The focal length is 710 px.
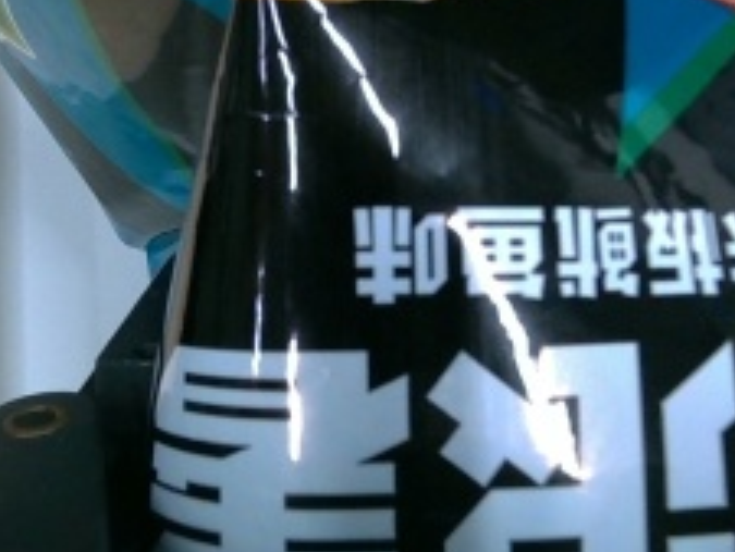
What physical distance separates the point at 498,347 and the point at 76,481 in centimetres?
4.1

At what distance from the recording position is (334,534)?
0.201 feet

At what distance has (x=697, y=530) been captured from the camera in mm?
63

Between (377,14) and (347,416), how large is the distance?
0.113 ft

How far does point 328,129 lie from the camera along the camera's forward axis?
0.060 metres

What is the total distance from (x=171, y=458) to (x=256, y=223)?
2.3cm

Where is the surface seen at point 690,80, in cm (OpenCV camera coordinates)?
(2.9, -1.8, 6.4)

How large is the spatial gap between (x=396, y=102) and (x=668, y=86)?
25 mm

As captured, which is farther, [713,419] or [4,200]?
[4,200]

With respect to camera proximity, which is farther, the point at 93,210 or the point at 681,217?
the point at 93,210

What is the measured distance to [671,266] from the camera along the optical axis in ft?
0.203

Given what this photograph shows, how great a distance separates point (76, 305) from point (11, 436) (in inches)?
3.75

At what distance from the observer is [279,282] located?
6.1cm

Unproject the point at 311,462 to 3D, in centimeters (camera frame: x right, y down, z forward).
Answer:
(-0.5, 1.6, 6.1)

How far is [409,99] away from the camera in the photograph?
60mm

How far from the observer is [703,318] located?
0.204 ft

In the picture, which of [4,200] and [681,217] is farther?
[4,200]

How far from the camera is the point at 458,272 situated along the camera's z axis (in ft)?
0.198

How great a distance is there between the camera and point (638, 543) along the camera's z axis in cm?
6.2

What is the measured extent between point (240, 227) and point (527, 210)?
25mm

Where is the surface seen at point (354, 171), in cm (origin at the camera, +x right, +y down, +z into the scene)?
(-0.1, -0.9, 6.0)
